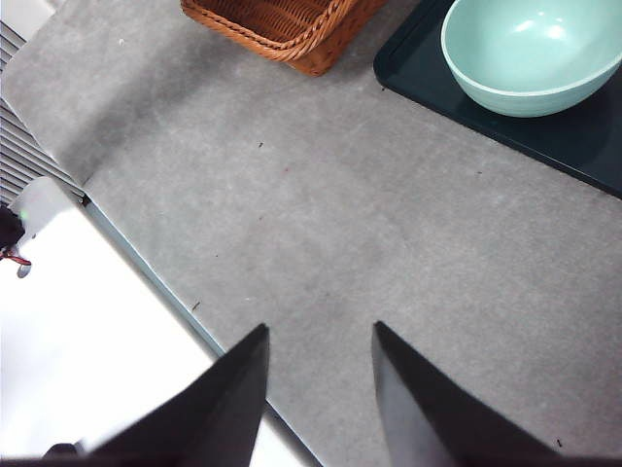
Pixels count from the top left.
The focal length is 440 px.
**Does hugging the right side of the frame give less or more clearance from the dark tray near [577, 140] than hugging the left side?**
less

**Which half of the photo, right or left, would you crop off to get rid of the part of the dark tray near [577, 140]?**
right

